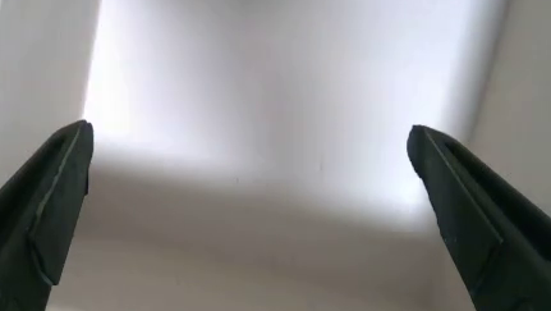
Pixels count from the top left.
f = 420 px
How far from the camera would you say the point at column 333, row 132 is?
34.3 cm.

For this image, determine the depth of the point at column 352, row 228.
35.4 cm.

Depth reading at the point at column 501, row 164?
29.5 cm.

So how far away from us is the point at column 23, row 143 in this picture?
22.7 cm.

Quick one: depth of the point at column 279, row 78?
33.4 cm.

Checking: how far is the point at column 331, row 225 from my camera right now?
35.3 cm.

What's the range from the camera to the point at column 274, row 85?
33.5 cm.

